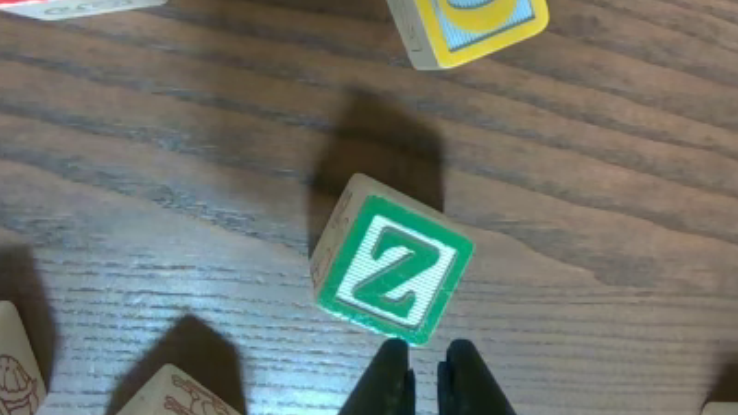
Which object, the spot at (34, 307) or the spot at (467, 35), has more distance to the camera?
The spot at (34, 307)

Depth reading at the spot at (406, 144)?
168 mm

What's the straight distance from the spot at (290, 32) over to the spot at (679, 321)?
154 mm

Straight-line distance, the spot at (406, 144) to the spot at (467, 35)?
42 mm

Kindly provide the distance between the spot at (519, 259) and the spot at (227, 11).
108 mm

Which object, the spot at (290, 32) or the spot at (679, 321), has more distance to the camera?
The spot at (679, 321)

